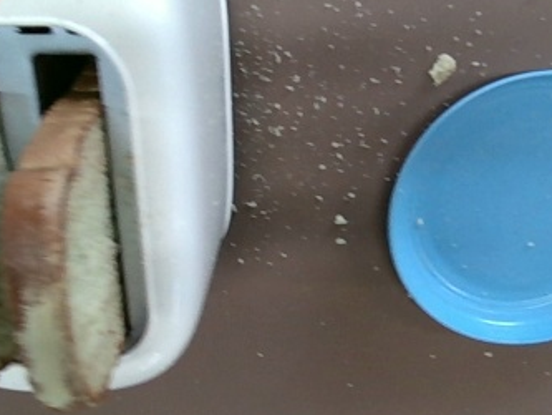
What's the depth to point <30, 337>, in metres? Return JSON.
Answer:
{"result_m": 0.211}
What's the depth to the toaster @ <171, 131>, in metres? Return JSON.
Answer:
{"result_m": 0.260}
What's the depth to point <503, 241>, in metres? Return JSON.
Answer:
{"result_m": 0.441}
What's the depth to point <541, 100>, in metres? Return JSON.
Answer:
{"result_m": 0.398}
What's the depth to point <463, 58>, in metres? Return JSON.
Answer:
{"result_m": 0.399}
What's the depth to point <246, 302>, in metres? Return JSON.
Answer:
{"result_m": 0.470}
